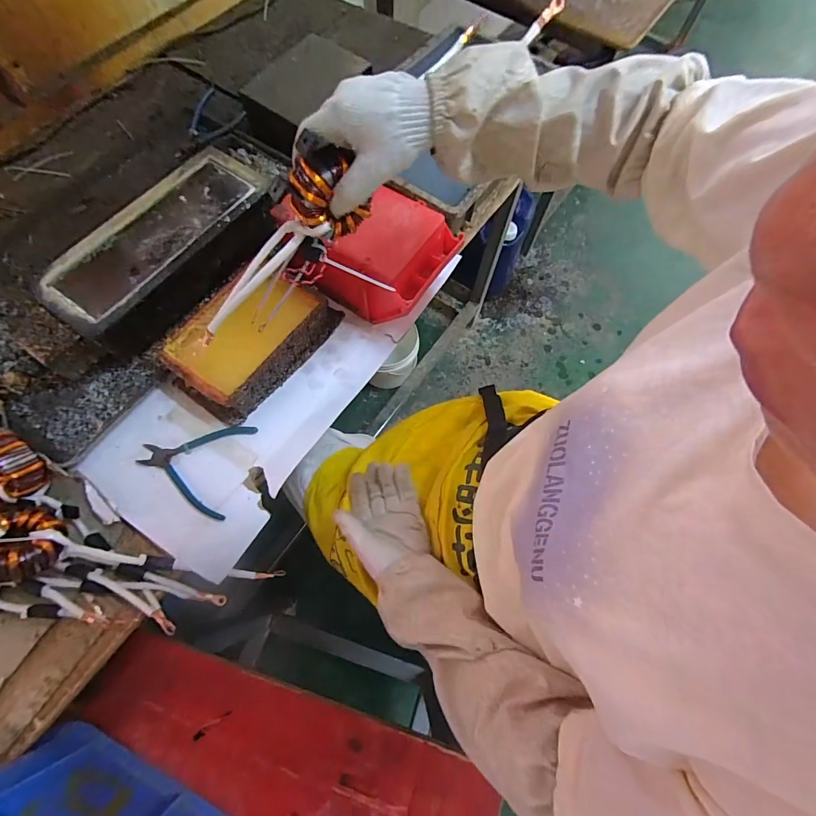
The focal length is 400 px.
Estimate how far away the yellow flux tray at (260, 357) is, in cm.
56.1
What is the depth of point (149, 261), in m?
0.561
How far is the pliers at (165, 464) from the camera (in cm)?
53.0
